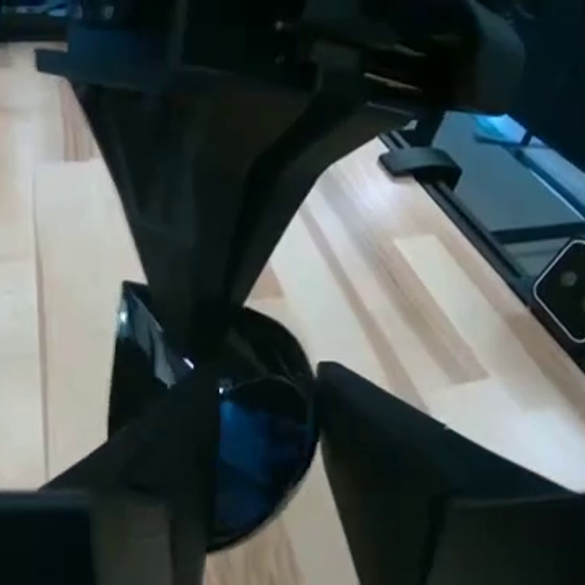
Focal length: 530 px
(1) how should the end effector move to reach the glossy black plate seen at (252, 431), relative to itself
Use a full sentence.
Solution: For the jaws to reach the glossy black plate seen at (252, 431), they need to travel 0.4 cm to the left, 0.5 cm down and 0.8 cm back.
